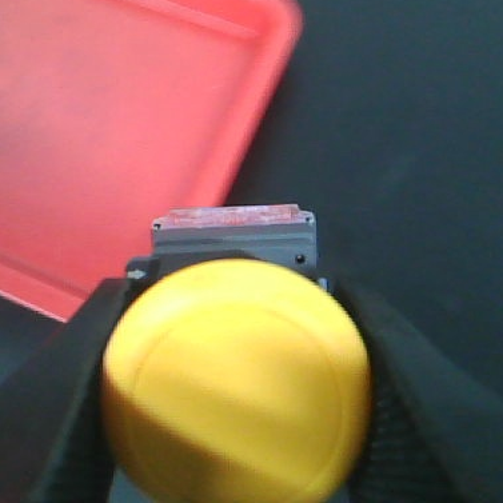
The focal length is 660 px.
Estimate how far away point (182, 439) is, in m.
0.07
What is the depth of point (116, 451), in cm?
6.8
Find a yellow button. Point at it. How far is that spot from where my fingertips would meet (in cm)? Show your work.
Where the fingertips would meet: pixel (230, 326), depth ≈ 12.0 cm
Yellow button: pixel (238, 368), depth ≈ 8.6 cm
Ahead = object depth − fingertip depth = 8.6 − 12.0 = -3.4 cm
Right of the fingertips ≈ 0.1 cm
Down from the fingertips ≈ -0.3 cm
Total distance = √(ahead² + right² + down²) = √((-3.4)² + 0.1² + (-0.3)²) = 3.4 cm
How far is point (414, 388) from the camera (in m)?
0.08
